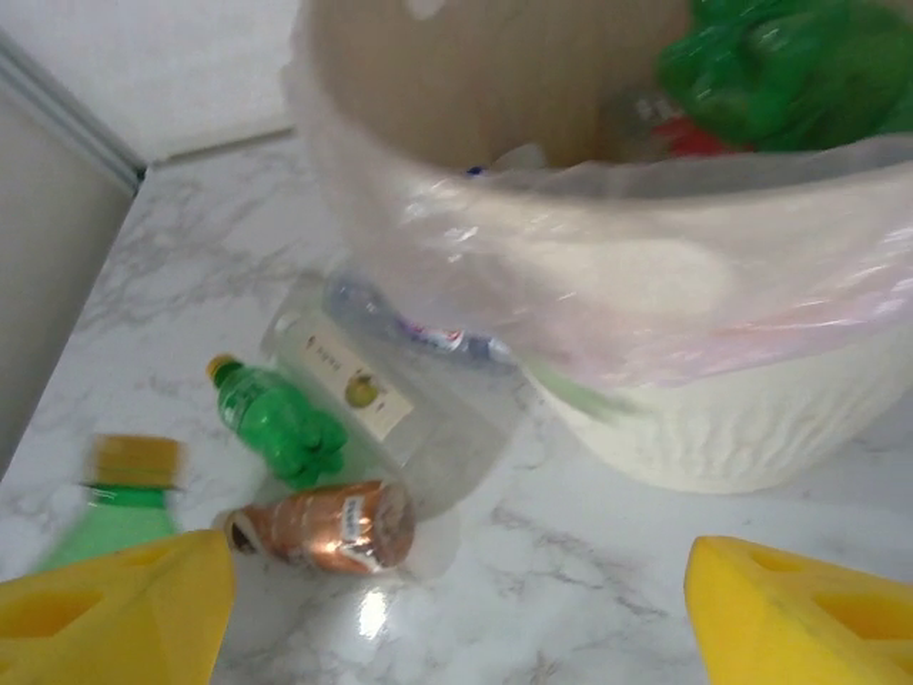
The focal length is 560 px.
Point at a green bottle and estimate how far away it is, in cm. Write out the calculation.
Location: (278, 420)
Opposite edges: (247, 444), (301, 390)
Apparent size = sqrt((301 - 247)^2 + (444 - 390)^2) = 76 px
Physical size ≈ 5.8 cm
Depth = focal length * physical size / apparent size = 560 * 5.8 / 76 = 42.7 cm
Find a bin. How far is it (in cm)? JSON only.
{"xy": [742, 387], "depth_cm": 18.3}
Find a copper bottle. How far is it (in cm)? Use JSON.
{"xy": [321, 527], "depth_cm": 36.6}
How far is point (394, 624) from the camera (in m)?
0.38
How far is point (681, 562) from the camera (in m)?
0.34
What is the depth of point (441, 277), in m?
0.14
